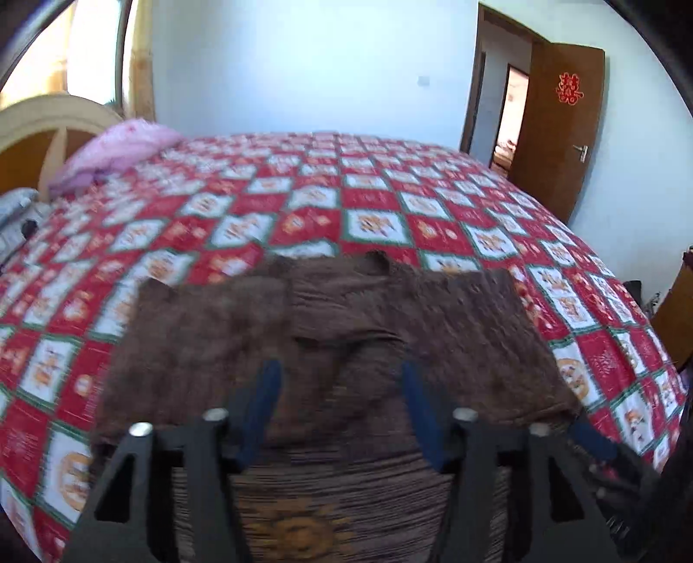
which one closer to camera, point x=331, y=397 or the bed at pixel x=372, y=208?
Pretty sure it's point x=331, y=397.

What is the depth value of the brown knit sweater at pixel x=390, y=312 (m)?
Depth: 0.231m.

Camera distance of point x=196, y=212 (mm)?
The depth is 392mm.

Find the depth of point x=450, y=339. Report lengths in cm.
21.3cm, roughly.

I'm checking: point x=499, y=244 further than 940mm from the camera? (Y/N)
N

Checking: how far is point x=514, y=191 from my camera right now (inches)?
The depth is 26.5in.

